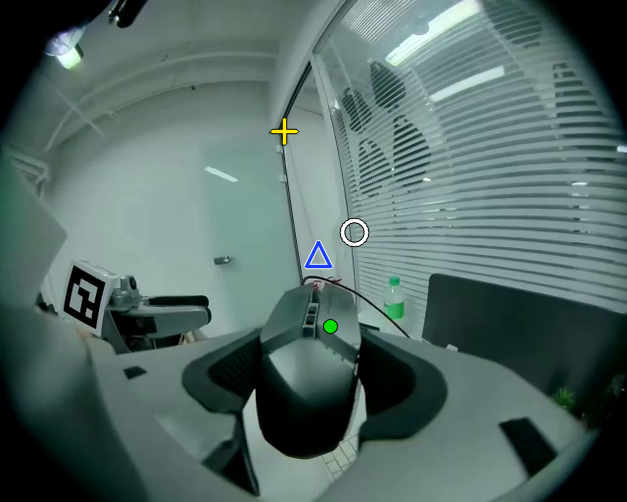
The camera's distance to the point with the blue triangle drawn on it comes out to 188 cm.
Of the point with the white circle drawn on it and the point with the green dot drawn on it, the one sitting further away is the point with the white circle drawn on it.
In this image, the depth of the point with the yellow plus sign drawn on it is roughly 126 cm.
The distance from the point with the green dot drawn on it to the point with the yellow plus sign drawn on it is 181 cm.
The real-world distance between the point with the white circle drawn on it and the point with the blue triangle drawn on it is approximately 123 cm.
